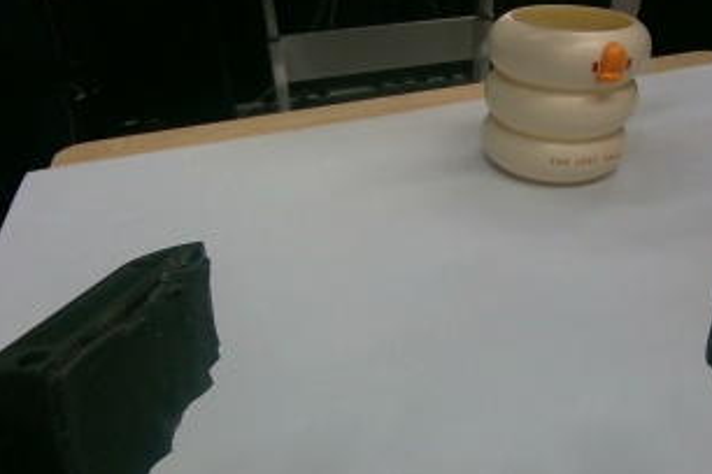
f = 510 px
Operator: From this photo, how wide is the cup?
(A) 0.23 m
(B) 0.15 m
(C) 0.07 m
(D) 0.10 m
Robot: D
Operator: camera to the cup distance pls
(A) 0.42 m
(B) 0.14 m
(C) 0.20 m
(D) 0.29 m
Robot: D
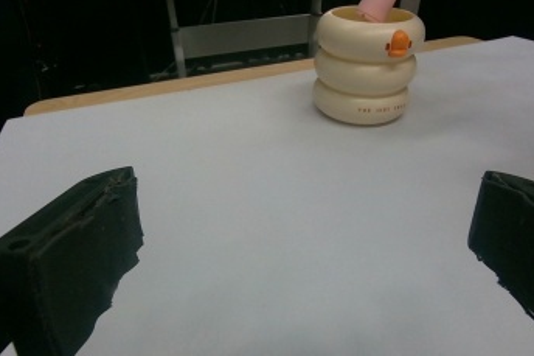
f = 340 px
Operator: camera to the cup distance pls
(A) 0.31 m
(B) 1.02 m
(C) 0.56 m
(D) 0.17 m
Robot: A
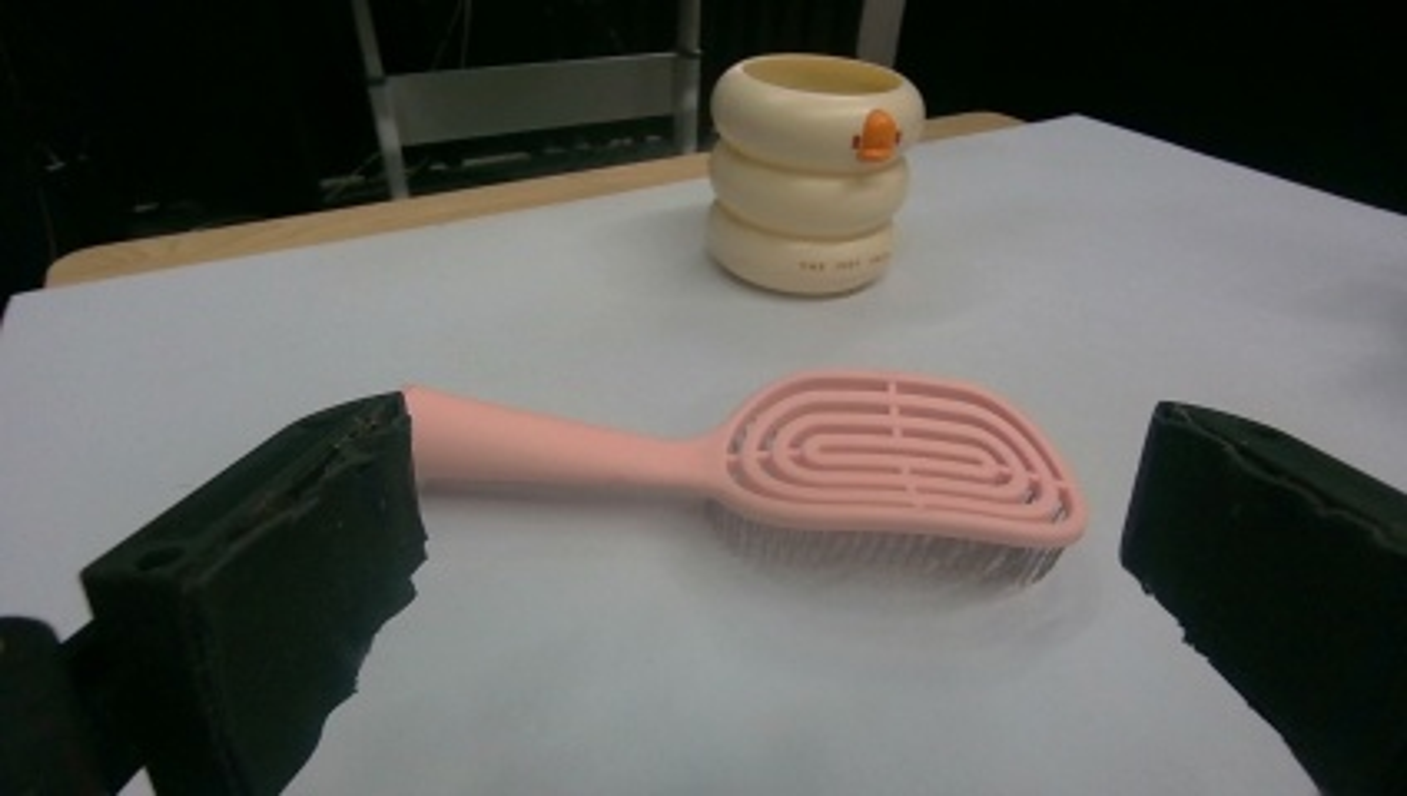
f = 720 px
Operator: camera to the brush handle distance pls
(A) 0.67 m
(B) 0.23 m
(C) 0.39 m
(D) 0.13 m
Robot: B
